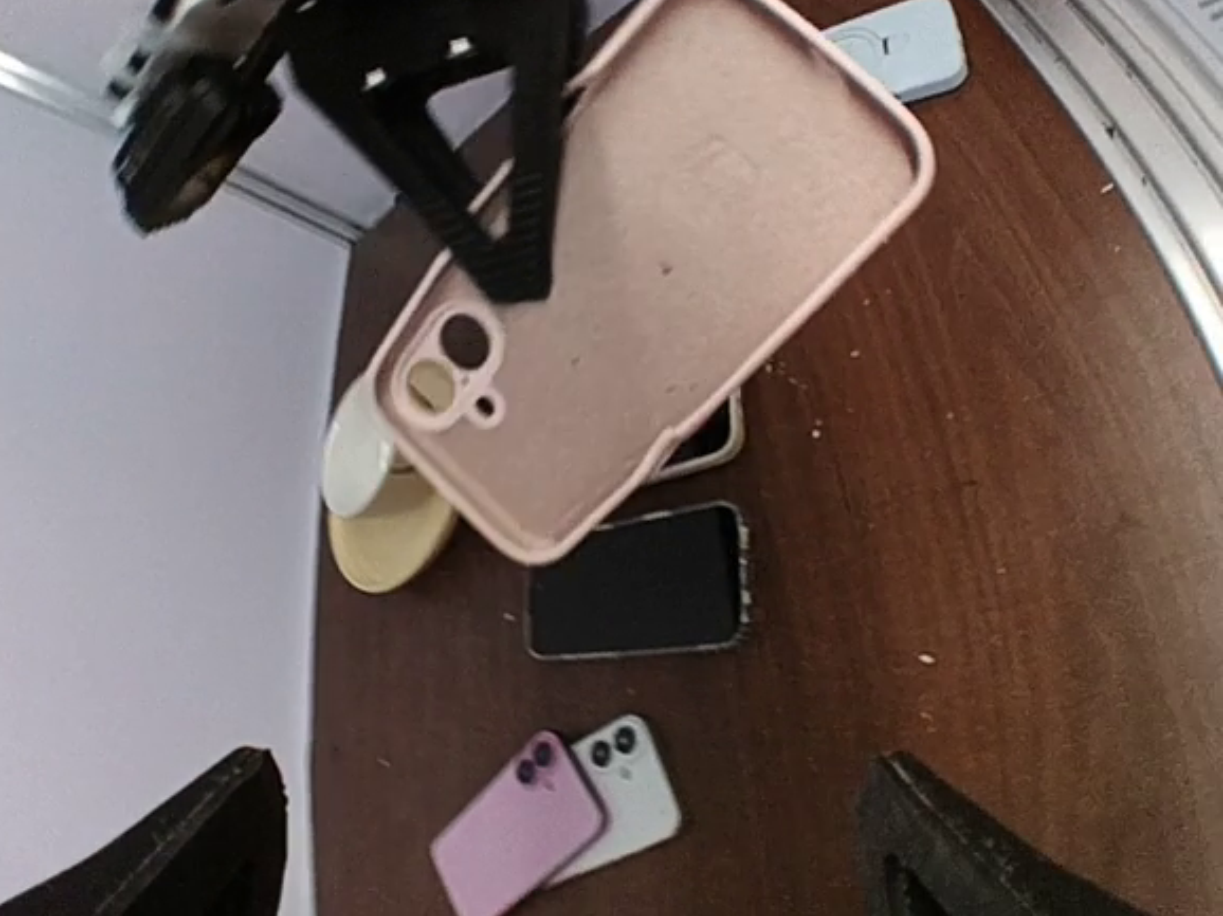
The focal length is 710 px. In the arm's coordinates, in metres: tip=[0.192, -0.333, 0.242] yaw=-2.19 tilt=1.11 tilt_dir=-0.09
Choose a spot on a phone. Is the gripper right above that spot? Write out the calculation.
Phone: pixel (538, 815)
Spot straight below the gripper: (978, 743)
Gap right in the picture ≈ -0.237 m
Gap up in the picture ≈ -0.025 m
Picture right, in the arm's axes = (cos(yaw), sin(yaw)) = (cos(-2.19), sin(-2.19)) = (-0.580, -0.814)
Picture up, in the arm's axes = (-sin(yaw), cos(yaw)) = (0.814, -0.580)
Move = gap right × picture right + gap up × picture up = -0.237 × (-0.580, -0.814) + (-0.025) × (0.814, -0.580) = (0.117, 0.207) m
New position = tip + move = (0.192, -0.333) + (0.117, 0.207) = (0.309, -0.126) m
Distance to move = √(0.117² + 0.207²) = 0.238 m
Lined up (within 0.02 m)? 0.238 ≥ 0.02, so no
